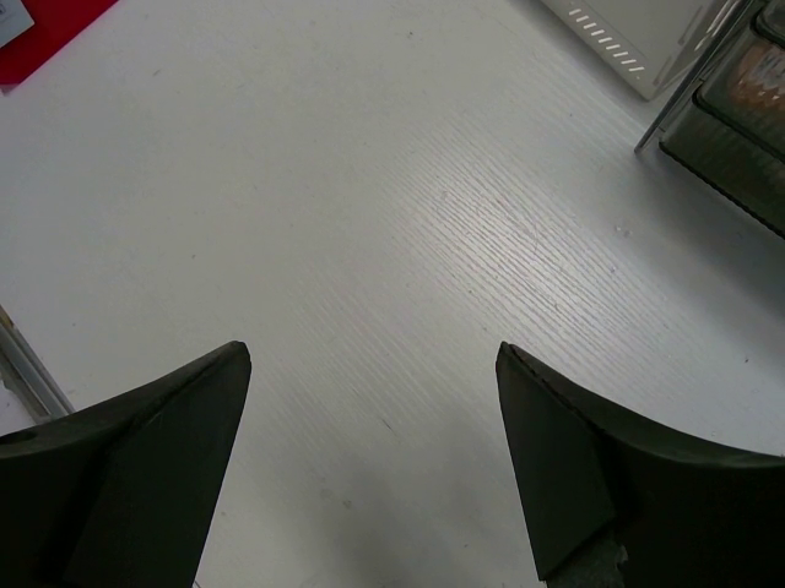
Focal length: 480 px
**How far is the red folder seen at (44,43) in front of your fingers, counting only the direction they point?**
304 millimetres in the pointing direction.

